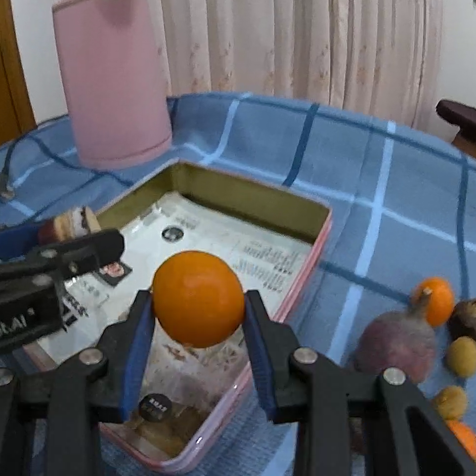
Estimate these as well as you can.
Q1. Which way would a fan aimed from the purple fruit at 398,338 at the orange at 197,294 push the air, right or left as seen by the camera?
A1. left

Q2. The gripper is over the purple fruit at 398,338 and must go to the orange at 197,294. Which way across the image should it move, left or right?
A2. left

